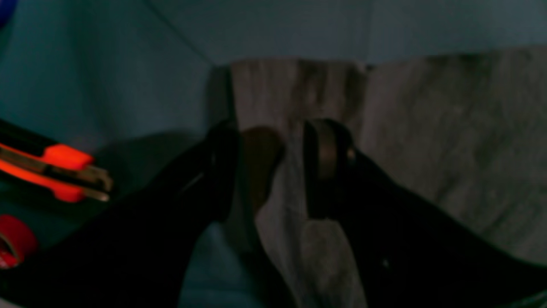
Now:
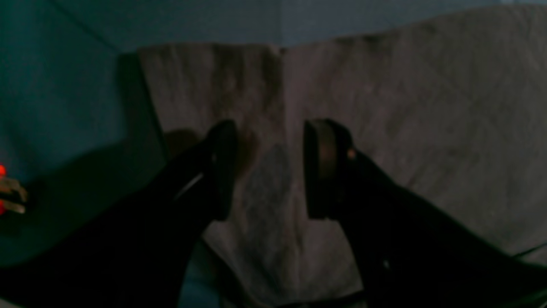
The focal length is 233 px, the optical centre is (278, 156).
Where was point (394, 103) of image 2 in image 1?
[486, 129]
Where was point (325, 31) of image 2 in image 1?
[416, 48]
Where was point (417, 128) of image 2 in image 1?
[513, 159]
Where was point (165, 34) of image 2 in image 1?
[255, 47]
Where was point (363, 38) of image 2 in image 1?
[457, 57]
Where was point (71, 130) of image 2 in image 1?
[160, 130]
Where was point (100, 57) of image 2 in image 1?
[195, 66]
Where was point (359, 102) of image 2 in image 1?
[445, 125]
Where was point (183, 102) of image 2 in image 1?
[262, 112]
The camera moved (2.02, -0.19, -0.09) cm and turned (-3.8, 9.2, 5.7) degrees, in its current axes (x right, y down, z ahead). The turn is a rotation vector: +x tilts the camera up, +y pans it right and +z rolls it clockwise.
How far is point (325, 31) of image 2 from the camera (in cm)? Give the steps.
Same point in image 1: (416, 48)
Lens distortion: small
Corrected for the turn = (416, 48) rotated by (3.8, -9.2, -5.7) degrees = (362, 27)
Parallax in x = 362 − 325 = 37 px
Pixels from centre = 362 − 278 = 84 px
Depth = (focal length × move right − pixels from centre × move ahead) / parallax = (233 × 2.02 − 84 × (-0.09)) / 37 = (470.66 − (-7.56)) / 37 = 478.22 / 37 = 12.9 cm
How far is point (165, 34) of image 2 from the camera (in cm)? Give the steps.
Same point in image 1: (255, 47)
Lens distortion: small
Corrected for the turn = (255, 47) rotated by (3.8, -9.2, -5.7) degrees = (202, 28)
Parallax in x = 202 − 165 = 37 px
Pixels from centre = 202 − 278 = -76 px
Depth = (focal length × move right − pixels from centre × move ahead) / parallax = (233 × 2.02 − (-76) × (-0.09)) / 37 = (470.66 − 6.84) / 37 = 463.82 / 37 = 12.5 cm
